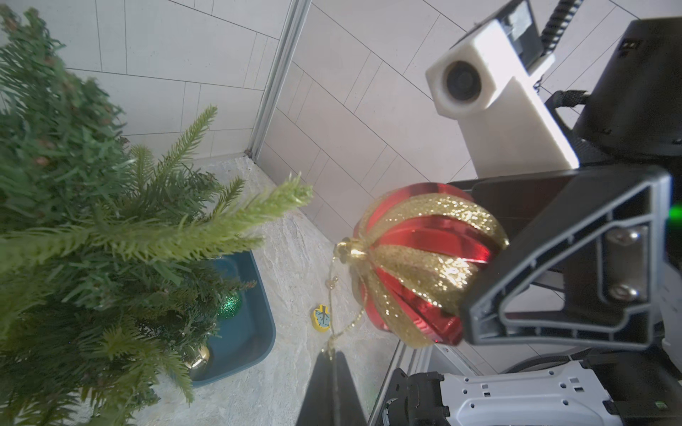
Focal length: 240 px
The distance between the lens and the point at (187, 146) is 10 in.
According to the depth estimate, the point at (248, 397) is 15 in from the camera.
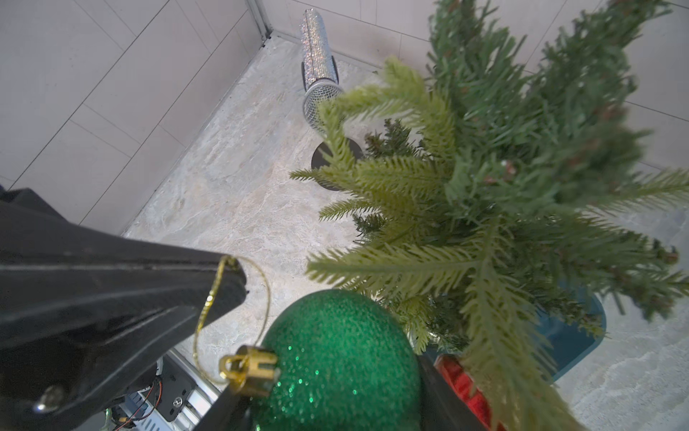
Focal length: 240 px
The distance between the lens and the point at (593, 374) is 14 in.
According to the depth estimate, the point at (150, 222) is 22 in from the camera.
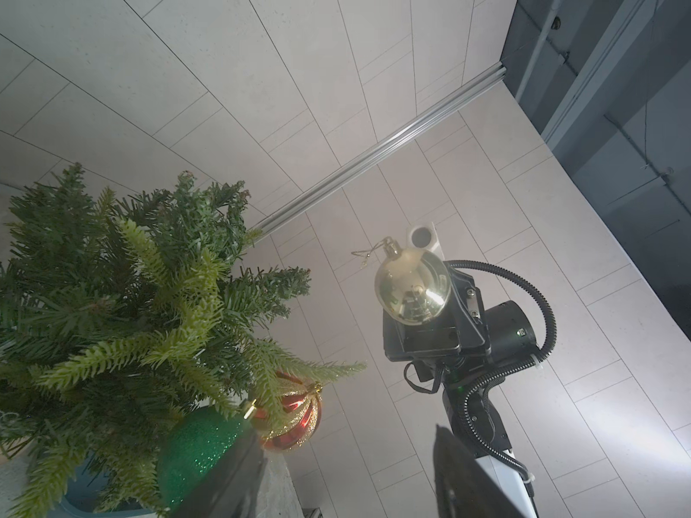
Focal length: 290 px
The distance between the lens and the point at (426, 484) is 26 in.
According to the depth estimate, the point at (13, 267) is 9 in from the camera.
